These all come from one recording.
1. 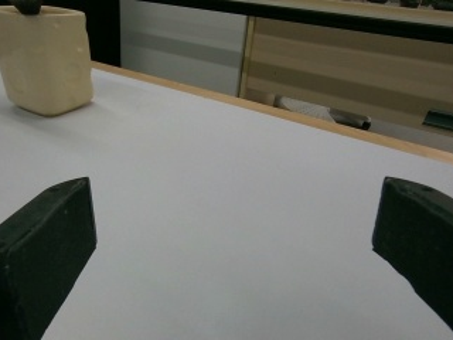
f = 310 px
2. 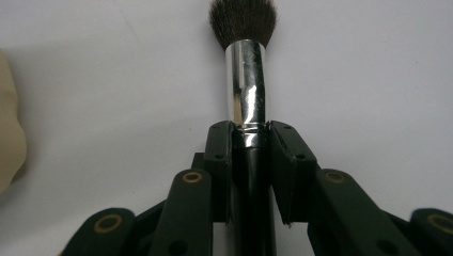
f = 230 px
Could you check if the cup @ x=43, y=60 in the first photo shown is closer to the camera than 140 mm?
No

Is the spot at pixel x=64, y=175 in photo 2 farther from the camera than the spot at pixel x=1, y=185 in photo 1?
No

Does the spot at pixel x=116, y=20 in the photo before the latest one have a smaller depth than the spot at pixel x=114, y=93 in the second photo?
No

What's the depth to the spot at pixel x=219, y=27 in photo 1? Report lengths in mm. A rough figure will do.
1442 mm

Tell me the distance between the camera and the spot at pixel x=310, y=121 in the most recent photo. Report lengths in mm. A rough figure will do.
119 mm

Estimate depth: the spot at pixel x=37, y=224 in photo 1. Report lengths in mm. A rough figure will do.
64 mm

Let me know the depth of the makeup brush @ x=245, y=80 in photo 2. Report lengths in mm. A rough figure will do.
92 mm

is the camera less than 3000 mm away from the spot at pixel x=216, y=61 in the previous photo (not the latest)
Yes

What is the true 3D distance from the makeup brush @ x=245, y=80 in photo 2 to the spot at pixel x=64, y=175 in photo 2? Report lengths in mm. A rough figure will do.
92 mm

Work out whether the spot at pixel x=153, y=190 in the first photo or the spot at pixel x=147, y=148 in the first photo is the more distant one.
The spot at pixel x=147, y=148 in the first photo

